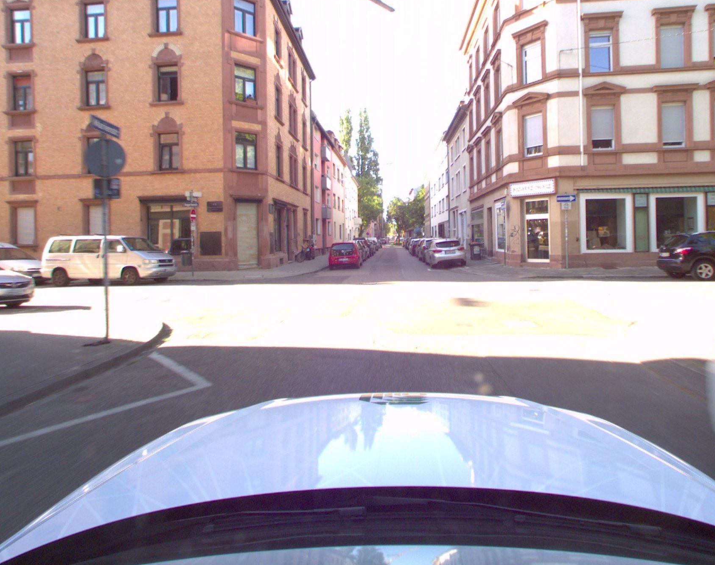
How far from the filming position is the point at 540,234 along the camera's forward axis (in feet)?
67.1

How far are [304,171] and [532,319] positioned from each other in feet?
83.8

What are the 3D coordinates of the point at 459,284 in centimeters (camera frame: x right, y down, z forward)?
(327, 5, 1290)

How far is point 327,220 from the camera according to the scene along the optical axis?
1562 inches

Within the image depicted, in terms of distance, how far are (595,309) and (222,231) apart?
1645 cm

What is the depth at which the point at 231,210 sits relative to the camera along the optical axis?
778 inches

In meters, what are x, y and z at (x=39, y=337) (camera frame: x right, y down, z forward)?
(-5.11, 0.84, 7.22)

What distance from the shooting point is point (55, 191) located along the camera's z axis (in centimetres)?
2115

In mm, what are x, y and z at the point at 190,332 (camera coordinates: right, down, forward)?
(-2969, 847, 7805)

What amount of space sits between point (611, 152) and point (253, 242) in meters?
16.9

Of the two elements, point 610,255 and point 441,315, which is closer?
point 441,315

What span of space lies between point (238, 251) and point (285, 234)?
4431 millimetres

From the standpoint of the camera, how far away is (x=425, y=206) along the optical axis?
68.2 meters

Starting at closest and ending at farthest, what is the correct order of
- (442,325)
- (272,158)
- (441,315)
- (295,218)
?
(442,325)
(441,315)
(272,158)
(295,218)

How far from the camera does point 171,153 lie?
65.9ft

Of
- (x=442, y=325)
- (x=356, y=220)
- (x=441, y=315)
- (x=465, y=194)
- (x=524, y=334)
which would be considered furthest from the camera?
(x=356, y=220)

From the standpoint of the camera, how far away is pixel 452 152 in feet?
121

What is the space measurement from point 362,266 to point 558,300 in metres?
14.8

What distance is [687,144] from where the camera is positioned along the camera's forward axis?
15.8 metres

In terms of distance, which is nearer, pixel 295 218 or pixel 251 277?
pixel 251 277

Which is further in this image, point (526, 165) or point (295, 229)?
point (295, 229)

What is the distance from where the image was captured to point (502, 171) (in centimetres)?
1983

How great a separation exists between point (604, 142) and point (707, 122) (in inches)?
183
